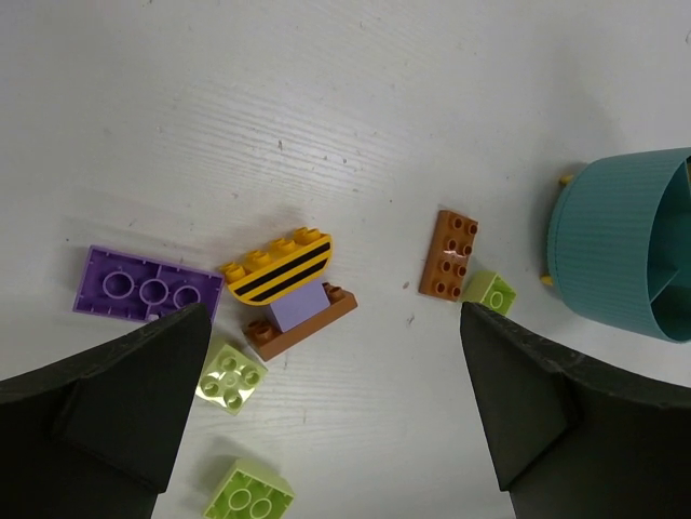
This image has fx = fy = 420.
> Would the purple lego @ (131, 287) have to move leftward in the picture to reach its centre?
No.
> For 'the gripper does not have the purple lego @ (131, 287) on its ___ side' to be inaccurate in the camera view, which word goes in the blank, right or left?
Left.
